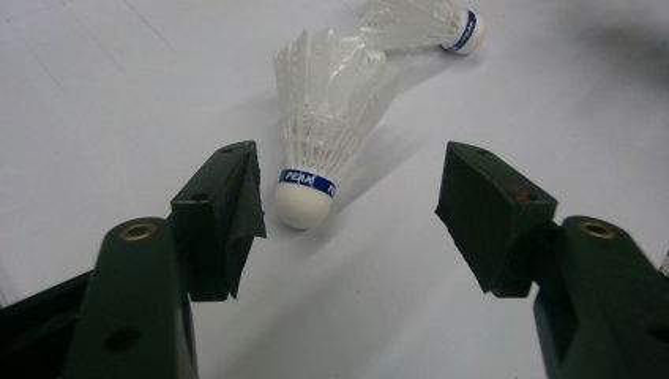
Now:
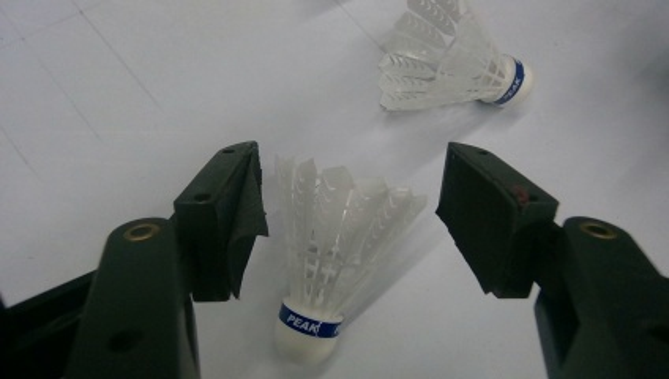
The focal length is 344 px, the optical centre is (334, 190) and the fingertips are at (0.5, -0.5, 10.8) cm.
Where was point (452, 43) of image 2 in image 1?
out of view
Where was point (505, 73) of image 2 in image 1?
[460, 18]
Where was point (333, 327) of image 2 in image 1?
[327, 183]
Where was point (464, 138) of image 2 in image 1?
[434, 79]
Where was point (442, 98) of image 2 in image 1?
[410, 42]
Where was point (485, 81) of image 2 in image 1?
[444, 27]
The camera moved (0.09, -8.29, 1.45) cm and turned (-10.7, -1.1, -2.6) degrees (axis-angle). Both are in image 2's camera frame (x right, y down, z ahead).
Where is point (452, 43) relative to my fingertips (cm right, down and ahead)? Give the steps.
In image 1: out of view, so can't triangulate
Depth ≈ 14.2 cm
Right of the camera = (x − centre x) × depth ÷ focal length = (452 − 334) × 14.2 ÷ 344 = 4.9 cm
Down from the camera = (y − centre y) × depth ÷ focal length = (43 − 190) × 14.2 ÷ 344 = -6.1 cm
Offset = (right, down, depth) − fingertips = (4.9, -6.1, 14.2) − (0.5, -0.5, 10.8) = (4.4, -5.6, 3.4) cm
Would the fingertips close on that exact spot? no
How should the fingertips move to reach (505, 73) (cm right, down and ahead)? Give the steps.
In image 1: (460, 18)
Lens distortion: small
Without the rotation = (460, 18) rotated by (10.7, 1.1, 2.6) degrees = (494, -66)
Shift in y = -66 − 73 = -139 px
Pixels from centre = -66 − 190 = -256 px
Depth = (focal length × move down − pixels from centre × move ahead) ÷ shift = (344 × (-8.29) − (-256) × 1.45) ÷ (-139) = (-2851.76 − (-371.2)) ÷ (-139) = -2480.56 ÷ (-139) = 17.8 cm
Right of the camera = (x − centre x) × depth ÷ focal length = (505 − 334) × 17.8 ÷ 344 = 8.8 cm
Down from the camera = (y − centre y) × depth ÷ focal length = (73 − 190) × 17.8 ÷ 344 = -6.1 cm
Offset = (right, down, depth) − fingertips = (8.8, -6.1, 17.8) − (0.5, -0.5, 10.8) = (8.3, -5.6, 7.0) cm
Would the fingertips close on that exact spot? no
